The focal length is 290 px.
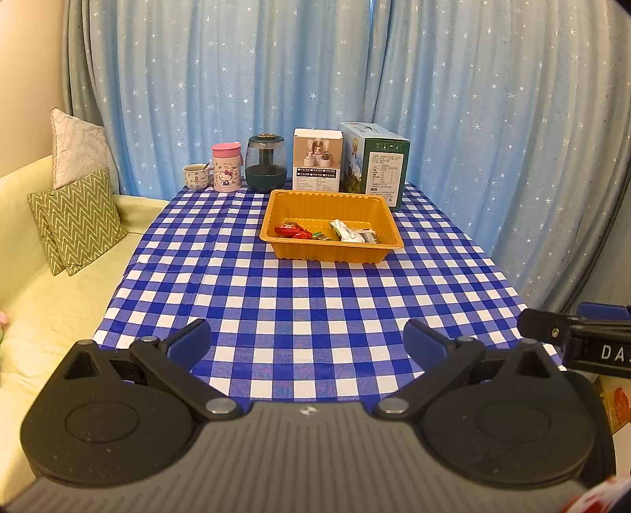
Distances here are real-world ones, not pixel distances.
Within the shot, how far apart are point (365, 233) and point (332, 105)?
50.6 cm

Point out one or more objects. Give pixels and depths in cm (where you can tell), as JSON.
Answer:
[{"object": "dark green glass jar", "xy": [265, 163]}, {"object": "orange tray", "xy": [277, 215]}, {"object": "small cup", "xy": [195, 175], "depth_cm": 83.7}, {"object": "white box", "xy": [316, 161], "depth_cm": 78.7}, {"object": "blue-checked table", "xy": [300, 300], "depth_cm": 49.8}, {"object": "dark packet", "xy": [369, 236]}]

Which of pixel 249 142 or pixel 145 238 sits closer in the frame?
pixel 145 238

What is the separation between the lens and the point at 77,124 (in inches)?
39.45

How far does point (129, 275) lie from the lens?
514mm

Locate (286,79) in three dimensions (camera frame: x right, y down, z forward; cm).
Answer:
(-7.7, -61.8, 93.7)

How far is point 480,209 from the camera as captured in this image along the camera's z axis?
1050mm

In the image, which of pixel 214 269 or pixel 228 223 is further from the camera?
pixel 228 223

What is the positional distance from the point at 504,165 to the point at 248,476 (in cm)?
126.1

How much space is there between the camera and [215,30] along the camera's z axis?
33.44 inches

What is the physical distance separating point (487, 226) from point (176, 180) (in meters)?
1.416

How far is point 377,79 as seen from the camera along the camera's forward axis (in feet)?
2.900

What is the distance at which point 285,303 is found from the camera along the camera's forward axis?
1.605 feet

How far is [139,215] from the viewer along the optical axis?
1238 millimetres

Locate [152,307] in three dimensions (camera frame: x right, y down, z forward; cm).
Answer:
(-26.9, 9.9, 45.3)

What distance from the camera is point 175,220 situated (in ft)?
2.297

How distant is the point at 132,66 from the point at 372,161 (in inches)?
46.58

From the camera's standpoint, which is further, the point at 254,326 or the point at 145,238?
the point at 145,238
